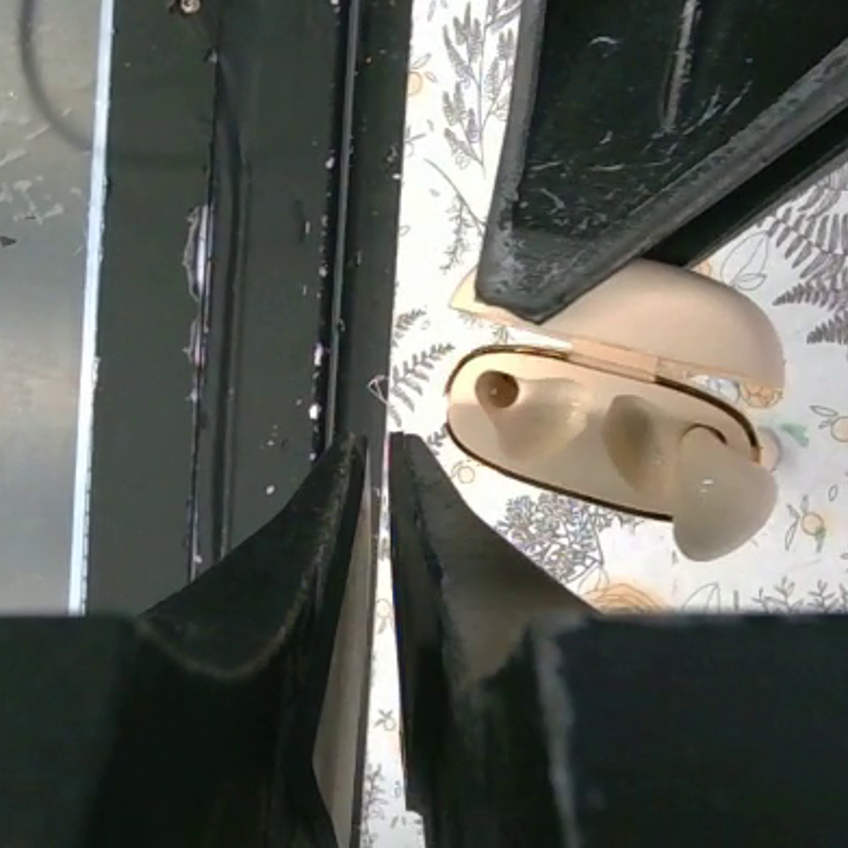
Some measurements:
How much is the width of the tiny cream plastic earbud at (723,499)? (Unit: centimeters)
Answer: 1.5cm
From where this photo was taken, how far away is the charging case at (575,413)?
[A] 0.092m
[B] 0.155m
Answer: [B]
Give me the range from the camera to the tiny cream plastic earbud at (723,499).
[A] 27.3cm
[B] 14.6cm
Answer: [B]
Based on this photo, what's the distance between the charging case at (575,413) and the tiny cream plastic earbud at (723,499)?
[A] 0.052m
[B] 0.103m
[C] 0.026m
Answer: [C]
